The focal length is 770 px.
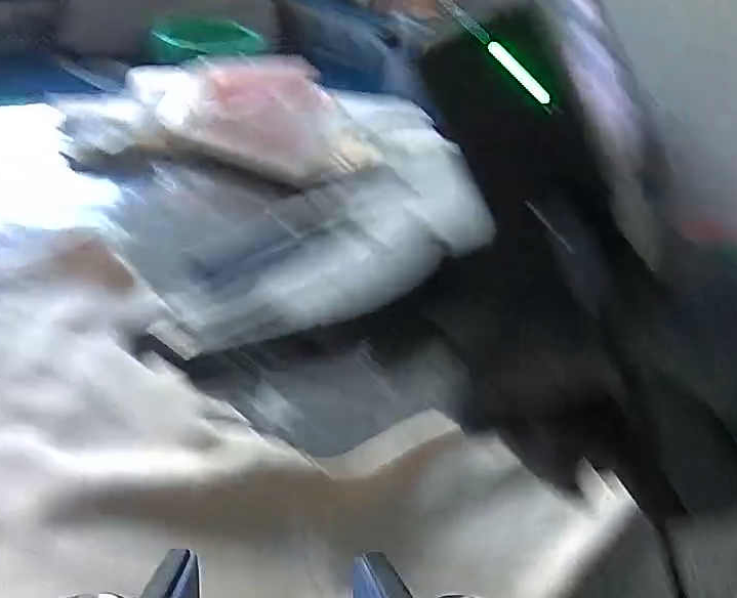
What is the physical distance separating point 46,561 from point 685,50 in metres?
1.705

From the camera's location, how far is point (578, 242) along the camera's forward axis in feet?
0.623

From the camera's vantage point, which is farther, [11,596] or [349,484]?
[349,484]

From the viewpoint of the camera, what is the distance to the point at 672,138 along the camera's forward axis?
1.634 meters

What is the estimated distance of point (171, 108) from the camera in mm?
577

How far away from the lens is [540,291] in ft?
0.658

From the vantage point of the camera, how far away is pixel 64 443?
0.287 metres

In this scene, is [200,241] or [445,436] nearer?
[445,436]

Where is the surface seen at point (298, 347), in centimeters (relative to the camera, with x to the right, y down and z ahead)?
(-2.0, 1.4, 21.6)

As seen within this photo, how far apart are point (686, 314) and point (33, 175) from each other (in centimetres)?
43.0

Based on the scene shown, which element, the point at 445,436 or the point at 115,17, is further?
the point at 115,17

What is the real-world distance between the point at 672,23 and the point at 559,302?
1650mm

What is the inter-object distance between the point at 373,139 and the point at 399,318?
0.462 meters

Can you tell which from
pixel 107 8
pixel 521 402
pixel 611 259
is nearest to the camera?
pixel 611 259

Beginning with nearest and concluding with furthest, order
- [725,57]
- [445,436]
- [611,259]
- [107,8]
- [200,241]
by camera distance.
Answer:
[611,259] < [445,436] < [200,241] < [725,57] < [107,8]

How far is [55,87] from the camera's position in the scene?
1532mm

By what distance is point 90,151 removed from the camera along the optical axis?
1.711ft

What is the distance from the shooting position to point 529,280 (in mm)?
200

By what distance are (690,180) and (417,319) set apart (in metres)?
1.615

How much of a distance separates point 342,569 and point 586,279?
14.3 centimetres

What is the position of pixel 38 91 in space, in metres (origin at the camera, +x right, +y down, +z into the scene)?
(-0.694, -0.464, 1.493)

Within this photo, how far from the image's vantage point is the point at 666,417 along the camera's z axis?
222mm

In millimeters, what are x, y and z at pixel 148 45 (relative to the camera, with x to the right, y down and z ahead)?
(-538, -653, 1799)
